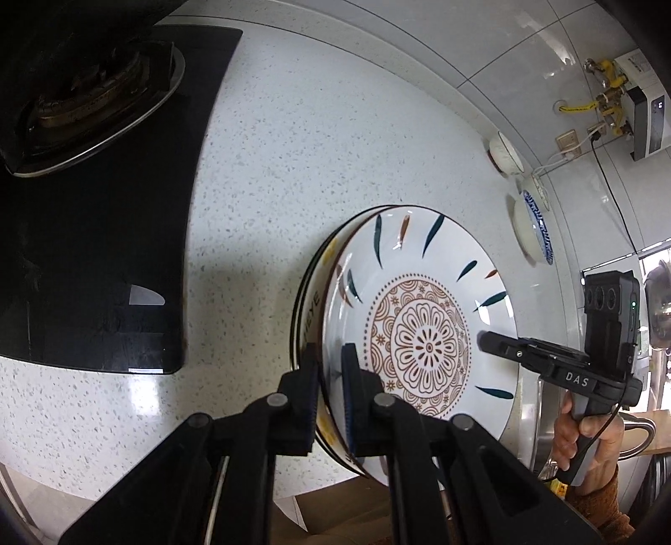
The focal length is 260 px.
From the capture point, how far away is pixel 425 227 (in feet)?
0.58

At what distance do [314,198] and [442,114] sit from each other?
408mm

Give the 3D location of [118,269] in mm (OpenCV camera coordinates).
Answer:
(-127, -7, 114)

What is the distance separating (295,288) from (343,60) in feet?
1.22

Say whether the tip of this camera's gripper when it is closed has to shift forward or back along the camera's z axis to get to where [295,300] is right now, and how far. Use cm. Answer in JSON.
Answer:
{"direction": "forward", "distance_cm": 4.2}

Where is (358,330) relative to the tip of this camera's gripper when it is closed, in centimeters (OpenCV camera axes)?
(1.5, -0.7, 1.7)

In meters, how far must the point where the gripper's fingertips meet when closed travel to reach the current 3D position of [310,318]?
0.02

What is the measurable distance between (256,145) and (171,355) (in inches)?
6.69

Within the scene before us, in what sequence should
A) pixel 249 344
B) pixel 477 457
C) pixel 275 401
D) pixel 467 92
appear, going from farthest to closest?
pixel 467 92, pixel 249 344, pixel 275 401, pixel 477 457

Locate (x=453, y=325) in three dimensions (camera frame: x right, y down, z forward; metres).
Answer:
(0.098, 0.035, 0.193)

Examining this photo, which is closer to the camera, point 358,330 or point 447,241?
point 358,330

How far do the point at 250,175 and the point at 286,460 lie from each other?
0.673 feet

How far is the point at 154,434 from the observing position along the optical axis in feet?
0.35

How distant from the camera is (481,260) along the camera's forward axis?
0.652 ft

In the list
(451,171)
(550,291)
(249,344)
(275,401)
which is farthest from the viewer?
(550,291)

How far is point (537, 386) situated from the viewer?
366 mm

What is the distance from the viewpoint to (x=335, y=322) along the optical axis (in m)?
0.14

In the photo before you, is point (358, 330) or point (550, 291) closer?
point (358, 330)

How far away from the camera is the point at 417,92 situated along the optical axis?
1.259ft

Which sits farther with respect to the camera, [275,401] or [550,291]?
[550,291]

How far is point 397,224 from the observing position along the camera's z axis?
165 millimetres

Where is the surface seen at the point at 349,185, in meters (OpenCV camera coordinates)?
(0.016, -0.087, 0.224)

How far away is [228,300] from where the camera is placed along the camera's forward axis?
5.97 inches

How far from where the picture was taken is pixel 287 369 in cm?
15.9

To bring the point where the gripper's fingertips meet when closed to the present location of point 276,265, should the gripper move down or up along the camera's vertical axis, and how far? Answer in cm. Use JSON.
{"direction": "up", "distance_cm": 4.6}

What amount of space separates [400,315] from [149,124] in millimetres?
241
